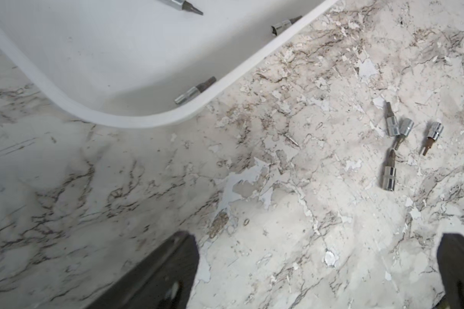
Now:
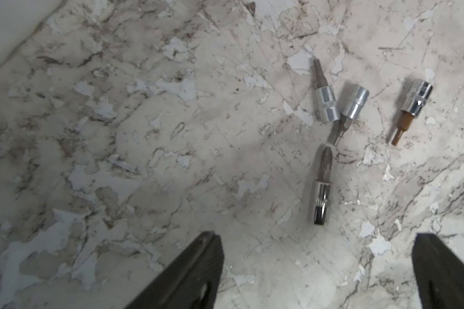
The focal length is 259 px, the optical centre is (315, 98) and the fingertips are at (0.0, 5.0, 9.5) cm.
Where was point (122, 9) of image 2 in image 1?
[298, 58]
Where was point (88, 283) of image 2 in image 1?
[266, 204]
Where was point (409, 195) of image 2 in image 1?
[430, 186]
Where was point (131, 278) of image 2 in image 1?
[288, 206]
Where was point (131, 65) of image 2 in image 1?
[300, 87]
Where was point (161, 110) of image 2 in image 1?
[312, 113]
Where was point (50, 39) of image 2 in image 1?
[263, 66]
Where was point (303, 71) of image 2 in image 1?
[380, 107]
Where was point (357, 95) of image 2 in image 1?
[408, 123]
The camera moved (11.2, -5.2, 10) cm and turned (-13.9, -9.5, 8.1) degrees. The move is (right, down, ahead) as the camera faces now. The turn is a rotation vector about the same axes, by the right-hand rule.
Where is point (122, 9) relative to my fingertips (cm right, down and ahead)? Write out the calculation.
In image 1: (298, 58)
Lens distortion: small
With the camera's turn undone = (298, 58) rotated by (13.9, 9.5, -8.1) degrees = (331, -10)
Shift in x = 331 − 122 = 209 px
Pixels from centre = 331 − 315 = 16 px
Depth = (focal length × move right − pixels from centre × move ahead) ÷ shift = (259 × 11.2 − 16 × 10) ÷ 209 = (2900.8 − 160) ÷ 209 = 2740.8 ÷ 209 = 13.1 cm
Right of the camera ≈ -9.8 cm
Down from the camera ≈ -4.2 cm
From the fingertips = (right, down, depth) − fingertips = (-9.8, -4.2, 13.1) − (0.0, 5.0, 9.5) = (-9.8, -9.2, 3.6) cm
Is that point where the fingertips would close? no
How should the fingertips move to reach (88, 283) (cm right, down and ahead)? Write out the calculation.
In image 1: (266, 204)
Lens distortion: small
With the camera's turn undone = (266, 204) rotated by (13.9, 9.5, -8.1) degrees = (321, 138)
Shift in x = 321 − 88 = 233 px
Pixels from centre = 321 − 315 = 6 px
Depth = (focal length × move right − pixels from centre × move ahead) ÷ shift = (259 × 11.2 − 6 × 10) ÷ 233 = (2900.8 − 60) ÷ 233 = 2840.8 ÷ 233 = 12.2 cm
Right of the camera ≈ -10.8 cm
Down from the camera ≈ 8.2 cm
From the fingertips = (right, down, depth) − fingertips = (-10.8, 8.2, 12.2) − (0.0, 5.0, 9.5) = (-10.8, 3.2, 2.7) cm
Is that point where the fingertips would close? no
